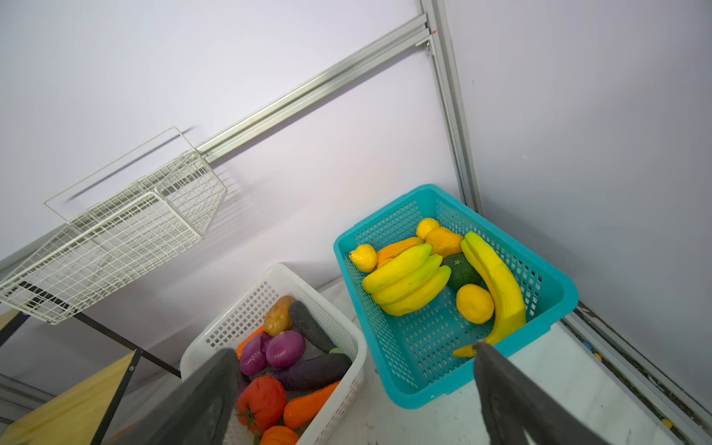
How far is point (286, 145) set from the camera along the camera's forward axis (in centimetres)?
47.6

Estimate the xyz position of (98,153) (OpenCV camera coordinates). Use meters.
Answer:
(-0.420, -0.096, 0.413)

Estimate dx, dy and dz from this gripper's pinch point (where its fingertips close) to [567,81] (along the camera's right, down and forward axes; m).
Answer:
(0.228, -0.182, 0.166)

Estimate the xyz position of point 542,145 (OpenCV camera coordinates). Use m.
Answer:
(0.253, -0.086, 0.330)

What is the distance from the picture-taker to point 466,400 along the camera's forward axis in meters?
0.348

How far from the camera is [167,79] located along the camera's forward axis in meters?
0.387

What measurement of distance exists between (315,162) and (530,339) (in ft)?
1.385

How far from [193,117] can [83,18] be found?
16.0 centimetres

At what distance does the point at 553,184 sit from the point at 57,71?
71.8cm

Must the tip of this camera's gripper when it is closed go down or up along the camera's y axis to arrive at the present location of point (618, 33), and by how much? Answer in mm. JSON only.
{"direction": "up", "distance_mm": 190}

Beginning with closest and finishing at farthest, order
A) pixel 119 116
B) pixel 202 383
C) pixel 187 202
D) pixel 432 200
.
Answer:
pixel 202 383
pixel 119 116
pixel 187 202
pixel 432 200

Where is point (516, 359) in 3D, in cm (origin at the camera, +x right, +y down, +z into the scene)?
(23.6, 19.3, 35.6)

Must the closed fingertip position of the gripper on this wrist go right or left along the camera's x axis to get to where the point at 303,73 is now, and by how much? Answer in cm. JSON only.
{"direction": "left", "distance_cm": 8.0}

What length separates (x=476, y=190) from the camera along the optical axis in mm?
560

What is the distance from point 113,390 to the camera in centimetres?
40.9

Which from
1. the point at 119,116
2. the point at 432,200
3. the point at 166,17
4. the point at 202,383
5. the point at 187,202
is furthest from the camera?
the point at 432,200

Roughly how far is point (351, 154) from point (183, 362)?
510mm

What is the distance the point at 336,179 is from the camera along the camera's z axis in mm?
530

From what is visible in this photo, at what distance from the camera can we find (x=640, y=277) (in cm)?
28.4

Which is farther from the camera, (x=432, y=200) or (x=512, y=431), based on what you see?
(x=432, y=200)

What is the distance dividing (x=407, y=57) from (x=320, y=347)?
52.2 centimetres

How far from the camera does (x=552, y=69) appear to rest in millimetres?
270

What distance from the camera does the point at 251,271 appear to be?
1.963ft

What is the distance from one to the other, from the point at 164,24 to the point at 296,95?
7.85 inches

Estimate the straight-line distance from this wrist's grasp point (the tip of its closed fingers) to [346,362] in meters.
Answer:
0.366

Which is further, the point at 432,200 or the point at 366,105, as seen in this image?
the point at 432,200

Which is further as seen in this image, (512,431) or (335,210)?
(335,210)
